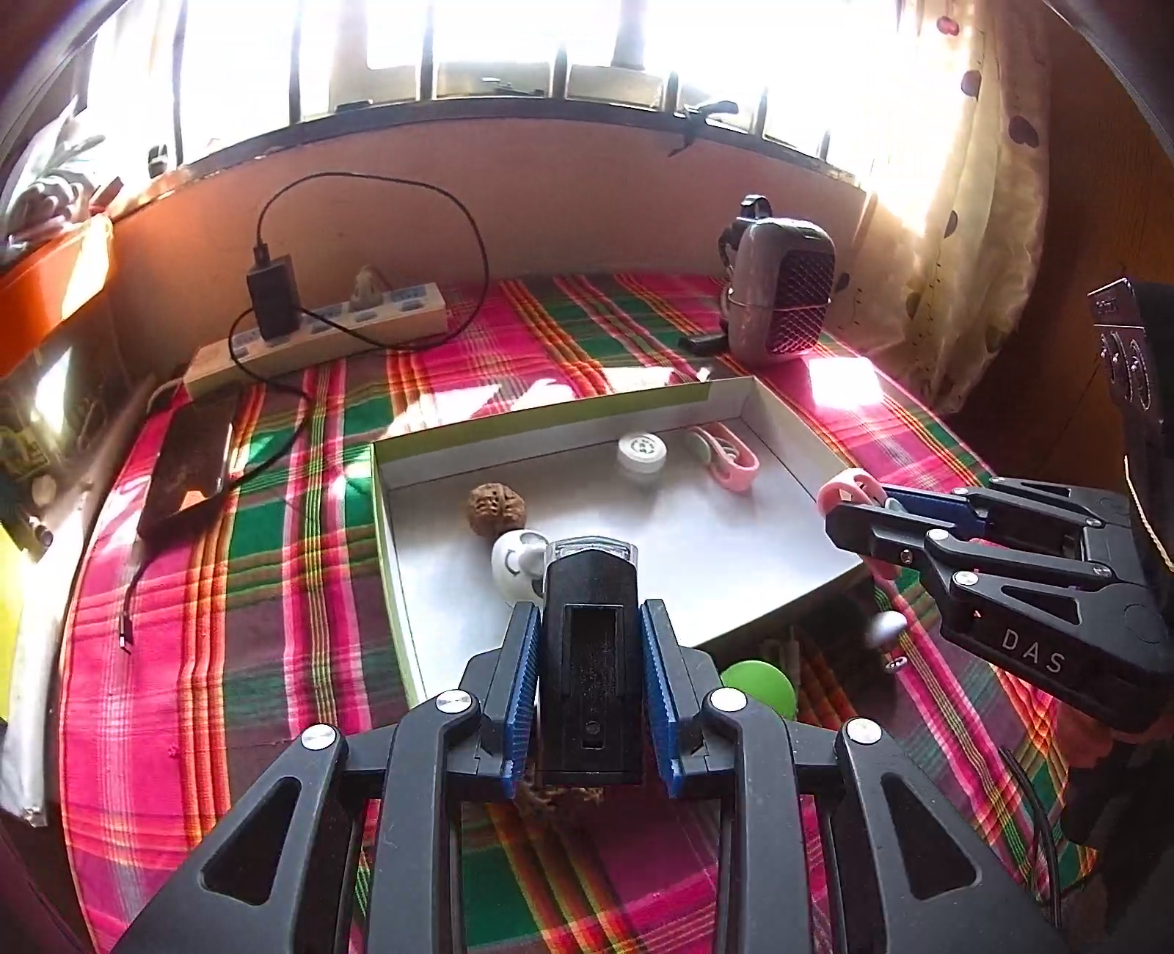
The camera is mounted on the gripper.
Suppose the power strip and the white round gadget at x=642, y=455 swapped positions. From the camera's view, which side of the white round gadget would the power strip sit on, right or left?
Right.
If the power strip were pushed straight toward the white round gadget, which way would it move from the camera's view, left or right?
Right.
